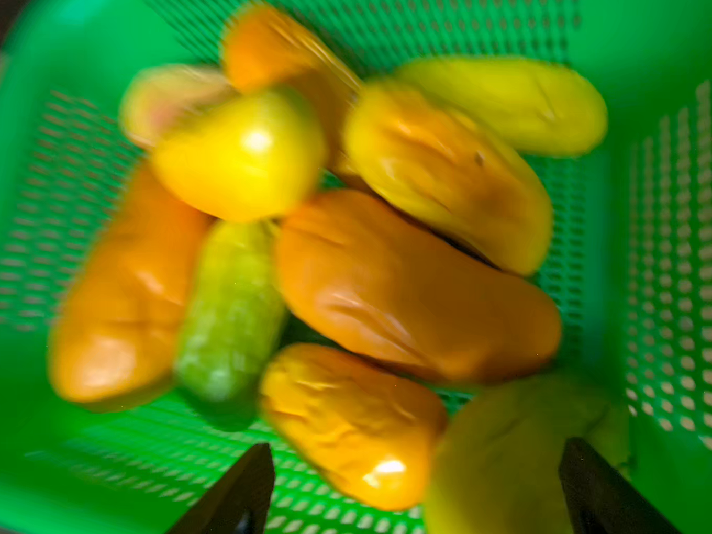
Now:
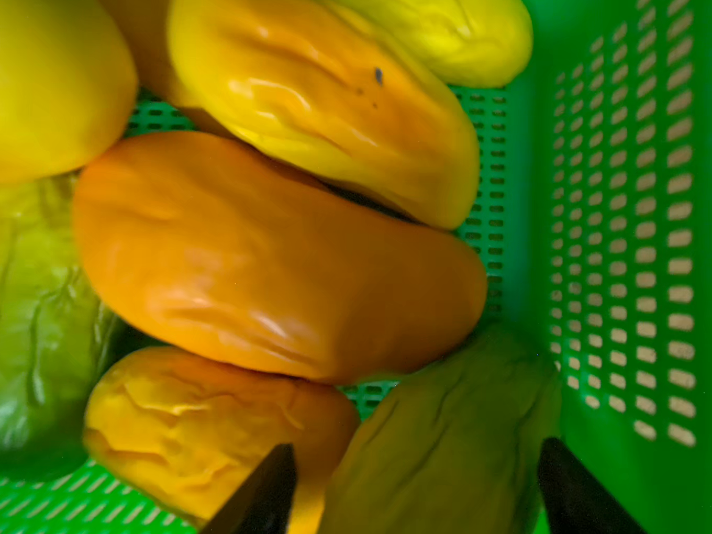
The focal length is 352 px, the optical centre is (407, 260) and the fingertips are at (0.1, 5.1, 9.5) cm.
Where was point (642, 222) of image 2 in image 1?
[704, 265]
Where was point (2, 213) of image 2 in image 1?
[229, 242]
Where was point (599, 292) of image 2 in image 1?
[669, 326]
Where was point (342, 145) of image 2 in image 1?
[446, 205]
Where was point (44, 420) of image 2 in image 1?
[237, 384]
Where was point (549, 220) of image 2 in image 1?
[626, 264]
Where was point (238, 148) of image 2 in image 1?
[380, 202]
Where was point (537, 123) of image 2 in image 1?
[613, 184]
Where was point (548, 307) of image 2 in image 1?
[624, 340]
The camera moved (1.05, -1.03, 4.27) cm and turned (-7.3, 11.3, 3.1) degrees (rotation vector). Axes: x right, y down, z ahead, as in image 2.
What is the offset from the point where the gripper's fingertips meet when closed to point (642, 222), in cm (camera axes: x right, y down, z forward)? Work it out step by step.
Match in image 1: (704, 265)
Lens distortion: small
Corrected for the turn = (704, 265) rotated by (7.3, -11.3, -3.1) degrees = (602, 210)
Disparity in x = 602 − 642 = -40 px
Pixels from centre = 602 − 407 = 195 px
Depth = (focal length × move right − pixels from centre × move ahead) / disparity = (352 × 1.05 − 195 × 4.27) / (-40) = (369.6 − 832.65) / (-40) = -463.05 / (-40) = 11.6 cm
Right of the camera = (x − centre x) × depth / focal length = (642 − 407) × 11.6 / 352 = 7.7 cm
Down from the camera = (y − centre y) × depth / focal length = (222 − 260) × 11.6 / 352 = -1.3 cm
Offset = (right, down, depth) − fingertips = (7.7, -1.3, 11.6) − (0.1, 5.1, 9.5) = (7.6, -6.4, 2.1) cm
If I closed now, would that point be between the fingertips? no
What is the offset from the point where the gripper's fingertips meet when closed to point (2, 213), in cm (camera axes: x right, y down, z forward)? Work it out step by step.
Match in image 1: (229, 242)
Lens distortion: small
Corrected for the turn = (229, 242) rotated by (7.3, -11.3, -3.1) degrees = (125, 204)
Disparity in x = 125 − 2 = 123 px
Pixels from centre = 125 − 407 = -282 px
Depth = (focal length × move right − pixels from centre × move ahead) / disparity = (352 × 1.05 − (-282) × 4.27) / 123 = (369.6 − (-1204.14)) / 123 = 1573.74 / 123 = 12.8 cm
Right of the camera = (x − centre x) × depth / focal length = (2 − 407) × 12.8 / 352 = -14.7 cm
Down from the camera = (y − centre y) × depth / focal length = (213 − 260) × 12.8 / 352 = -1.7 cm
Offset = (right, down, depth) − fingertips = (-14.7, -1.7, 12.8) − (0.1, 5.1, 9.5) = (-14.8, -6.8, 3.3) cm
If I closed now, would that point be between the fingertips? no
